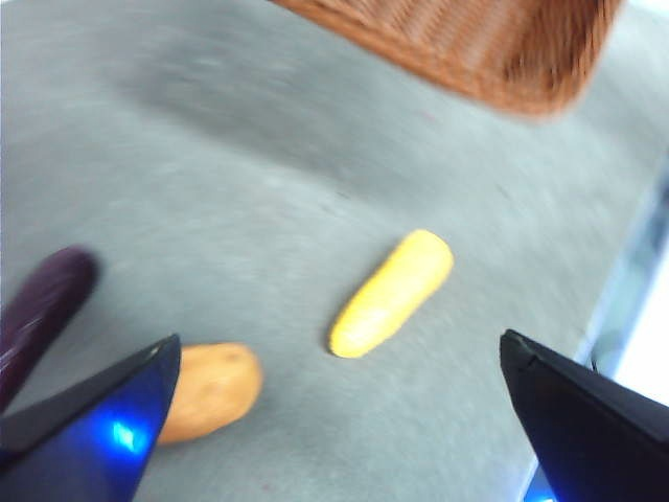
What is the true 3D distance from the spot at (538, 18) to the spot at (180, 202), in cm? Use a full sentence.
Going straight from the spot at (538, 18) to the spot at (180, 202) covers 34.4 centimeters.
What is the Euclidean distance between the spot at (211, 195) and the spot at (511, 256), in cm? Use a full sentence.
The distance of the spot at (211, 195) from the spot at (511, 256) is about 28.8 centimeters.
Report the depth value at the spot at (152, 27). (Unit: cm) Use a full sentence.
Along the camera's viewing axis, the spot at (152, 27) is 59.4 centimeters out.
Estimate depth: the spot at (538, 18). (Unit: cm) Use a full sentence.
The camera sees the spot at (538, 18) at a depth of 37.7 centimeters.
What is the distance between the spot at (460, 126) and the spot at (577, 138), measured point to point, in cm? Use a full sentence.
A straight line from the spot at (460, 126) to the spot at (577, 138) would be 13.3 centimeters long.
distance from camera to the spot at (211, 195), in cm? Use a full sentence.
The distance between the lens and the spot at (211, 195) is 45.4 centimeters.
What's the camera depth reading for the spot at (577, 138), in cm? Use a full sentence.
The z-distance from the camera to the spot at (577, 138) is 54.1 centimeters.
